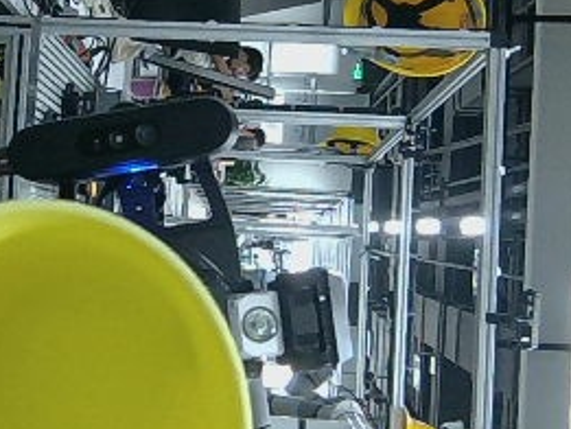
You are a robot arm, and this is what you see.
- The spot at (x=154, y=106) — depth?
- Maybe 38.2 cm.
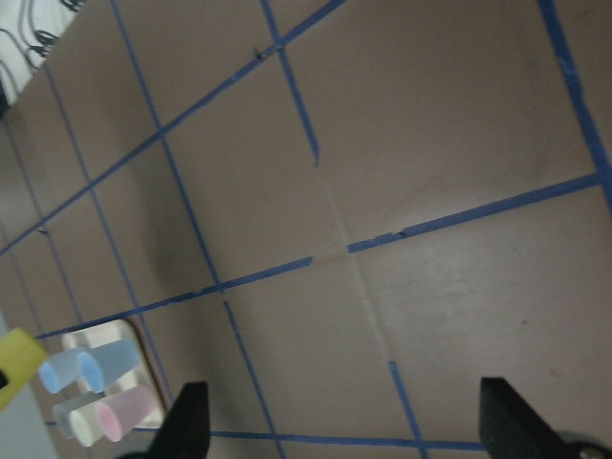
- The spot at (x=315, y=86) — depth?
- Maybe 47.2 cm.
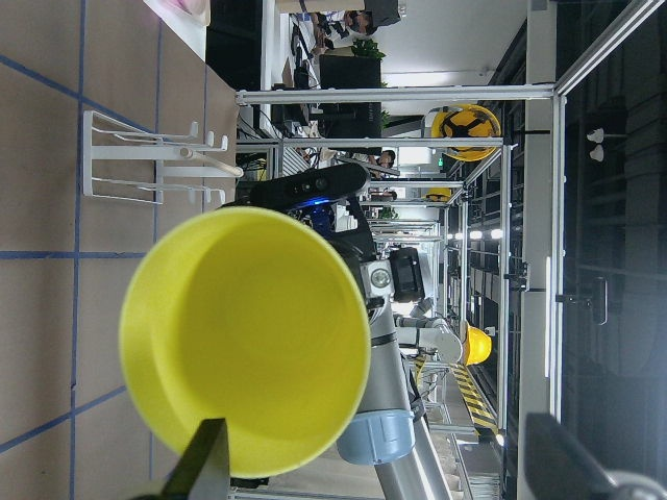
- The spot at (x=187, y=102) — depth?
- Maybe 109.9 cm.
